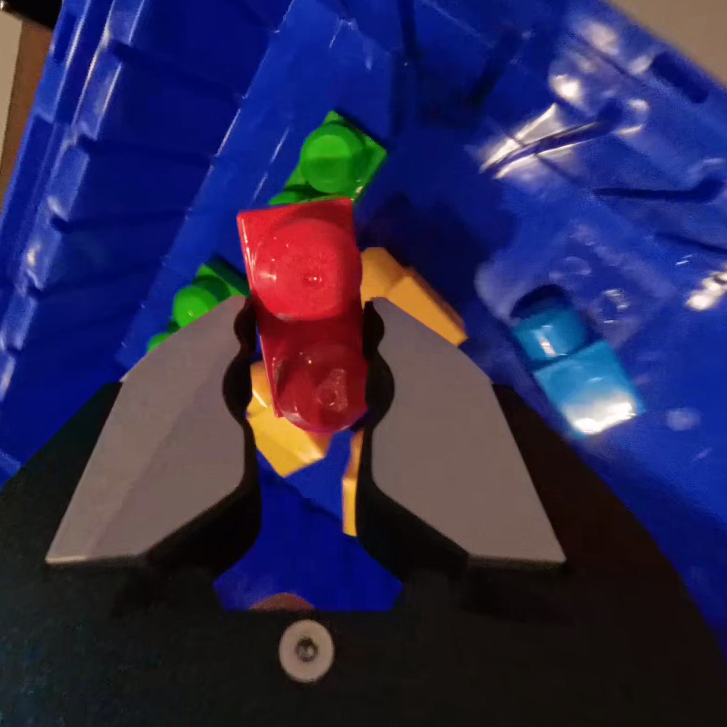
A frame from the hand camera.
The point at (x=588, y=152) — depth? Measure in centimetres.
15.4 cm.

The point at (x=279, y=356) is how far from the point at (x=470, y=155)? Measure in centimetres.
14.8 cm.

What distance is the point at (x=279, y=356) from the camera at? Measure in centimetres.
12.1 cm.

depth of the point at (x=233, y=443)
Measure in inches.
3.1 in.

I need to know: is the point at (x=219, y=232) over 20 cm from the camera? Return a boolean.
True

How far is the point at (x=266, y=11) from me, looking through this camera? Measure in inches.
7.0 in.

